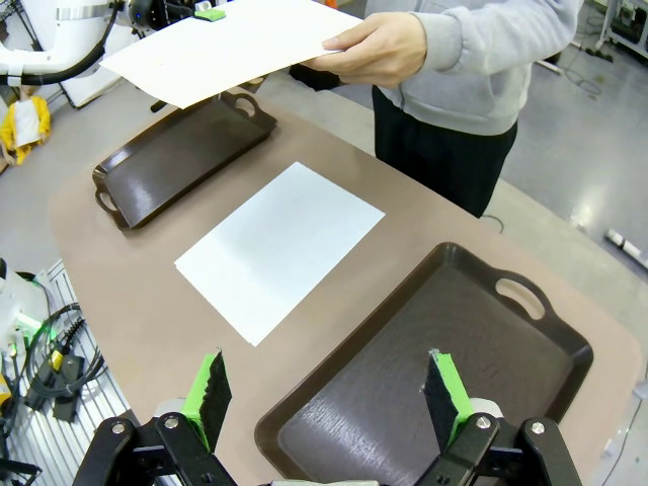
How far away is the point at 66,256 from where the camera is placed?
2.078 ft

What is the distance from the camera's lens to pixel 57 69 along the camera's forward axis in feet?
1.359

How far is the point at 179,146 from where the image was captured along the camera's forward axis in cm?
76.2

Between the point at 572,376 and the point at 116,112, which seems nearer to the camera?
the point at 572,376

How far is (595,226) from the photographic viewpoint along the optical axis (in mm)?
1584

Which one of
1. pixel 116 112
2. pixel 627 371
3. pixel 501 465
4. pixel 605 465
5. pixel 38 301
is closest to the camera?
pixel 501 465

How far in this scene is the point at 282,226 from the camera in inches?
23.83

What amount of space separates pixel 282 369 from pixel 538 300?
1.242 ft

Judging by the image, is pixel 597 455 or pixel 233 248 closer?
pixel 597 455

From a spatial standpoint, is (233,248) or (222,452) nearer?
(222,452)

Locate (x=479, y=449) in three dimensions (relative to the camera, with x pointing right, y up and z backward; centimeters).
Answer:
(3.8, -4.9, -7.7)

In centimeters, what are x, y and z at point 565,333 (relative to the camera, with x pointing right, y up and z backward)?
(33.2, -11.1, -42.8)

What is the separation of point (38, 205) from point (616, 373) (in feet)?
10.701

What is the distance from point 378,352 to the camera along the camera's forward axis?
1.530ft

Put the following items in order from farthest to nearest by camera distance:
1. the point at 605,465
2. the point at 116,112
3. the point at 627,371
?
the point at 116,112, the point at 627,371, the point at 605,465

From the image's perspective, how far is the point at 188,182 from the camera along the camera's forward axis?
688 mm

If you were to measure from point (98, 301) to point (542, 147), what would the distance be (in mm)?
2322

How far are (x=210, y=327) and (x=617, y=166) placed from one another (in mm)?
2524

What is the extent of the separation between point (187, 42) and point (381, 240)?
15.56 inches

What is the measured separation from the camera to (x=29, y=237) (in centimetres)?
202.3

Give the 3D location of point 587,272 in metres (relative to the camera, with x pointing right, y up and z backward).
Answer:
(1.253, -0.090, -1.449)

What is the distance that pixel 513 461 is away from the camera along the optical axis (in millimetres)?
82

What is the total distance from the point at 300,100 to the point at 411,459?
239.0 centimetres
